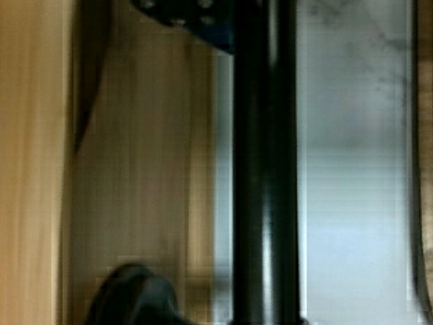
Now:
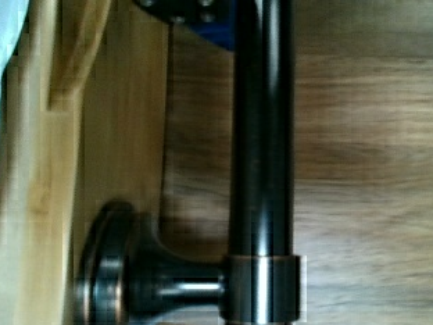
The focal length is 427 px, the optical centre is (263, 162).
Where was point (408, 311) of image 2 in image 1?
out of view
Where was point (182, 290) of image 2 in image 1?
out of view
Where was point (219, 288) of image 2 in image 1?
out of view
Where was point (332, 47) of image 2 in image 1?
out of view
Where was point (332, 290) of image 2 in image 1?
out of view
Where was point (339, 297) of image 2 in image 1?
out of view
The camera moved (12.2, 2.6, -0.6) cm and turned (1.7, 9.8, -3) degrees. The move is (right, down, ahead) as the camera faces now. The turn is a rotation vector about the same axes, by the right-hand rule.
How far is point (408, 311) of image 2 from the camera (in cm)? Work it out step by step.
In image 1: out of view, so can't triangulate
Depth ≈ 19.9 cm
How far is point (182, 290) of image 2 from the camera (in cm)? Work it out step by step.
In image 1: out of view, so can't triangulate
Depth ≈ 13.0 cm
